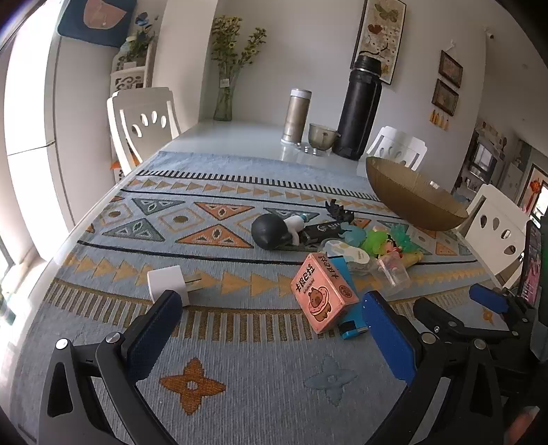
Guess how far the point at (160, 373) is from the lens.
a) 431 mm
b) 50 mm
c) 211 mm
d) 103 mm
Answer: d
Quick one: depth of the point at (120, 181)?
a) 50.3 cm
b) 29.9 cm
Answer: b
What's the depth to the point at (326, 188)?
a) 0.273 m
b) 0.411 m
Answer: b
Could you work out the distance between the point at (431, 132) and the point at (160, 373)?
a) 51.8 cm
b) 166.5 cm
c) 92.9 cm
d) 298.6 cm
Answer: b
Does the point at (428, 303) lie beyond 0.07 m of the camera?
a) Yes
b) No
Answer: a
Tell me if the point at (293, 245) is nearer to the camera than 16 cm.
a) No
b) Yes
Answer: a
